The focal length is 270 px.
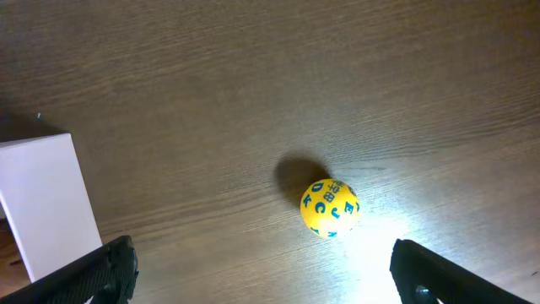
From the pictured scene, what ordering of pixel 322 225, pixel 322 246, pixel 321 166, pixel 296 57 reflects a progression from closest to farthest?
pixel 322 225
pixel 296 57
pixel 321 166
pixel 322 246

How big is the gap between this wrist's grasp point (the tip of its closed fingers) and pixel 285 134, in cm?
23.6

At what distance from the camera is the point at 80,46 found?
0.910 feet

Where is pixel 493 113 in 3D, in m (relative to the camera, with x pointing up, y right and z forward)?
(0.049, 0.296, 0.355)

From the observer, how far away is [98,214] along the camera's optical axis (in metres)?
0.31

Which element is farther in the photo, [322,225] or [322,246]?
[322,246]

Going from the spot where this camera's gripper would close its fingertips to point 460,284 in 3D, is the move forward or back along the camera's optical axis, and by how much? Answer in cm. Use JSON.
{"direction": "back", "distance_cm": 3.0}

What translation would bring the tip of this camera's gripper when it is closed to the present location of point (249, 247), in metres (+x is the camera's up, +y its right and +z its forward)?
(-0.087, -0.023, 0.250)

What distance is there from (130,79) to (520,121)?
1.610ft

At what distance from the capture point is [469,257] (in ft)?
1.30

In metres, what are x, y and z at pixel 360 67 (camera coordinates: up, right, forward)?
(0.098, 0.109, 0.320)

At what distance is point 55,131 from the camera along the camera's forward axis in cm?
28.9

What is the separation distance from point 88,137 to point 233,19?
202 millimetres

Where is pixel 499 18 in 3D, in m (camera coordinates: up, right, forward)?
(0.162, 0.283, 0.332)

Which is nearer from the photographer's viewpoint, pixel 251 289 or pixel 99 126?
pixel 99 126

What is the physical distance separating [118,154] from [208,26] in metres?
0.17

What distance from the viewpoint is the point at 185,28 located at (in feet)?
0.94

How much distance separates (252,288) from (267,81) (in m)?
0.26

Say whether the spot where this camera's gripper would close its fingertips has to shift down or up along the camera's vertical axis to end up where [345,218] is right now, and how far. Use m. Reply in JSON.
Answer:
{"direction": "down", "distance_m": 0.034}

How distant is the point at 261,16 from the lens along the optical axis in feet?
0.97

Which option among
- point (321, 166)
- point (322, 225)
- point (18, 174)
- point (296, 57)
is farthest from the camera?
point (321, 166)

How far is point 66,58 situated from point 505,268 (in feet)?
2.10

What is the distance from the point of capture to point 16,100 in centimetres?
27.8

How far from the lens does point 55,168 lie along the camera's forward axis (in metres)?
0.26

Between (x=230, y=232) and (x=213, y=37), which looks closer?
(x=213, y=37)

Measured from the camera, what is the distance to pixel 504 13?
1.087 feet

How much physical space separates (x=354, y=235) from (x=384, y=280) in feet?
0.29
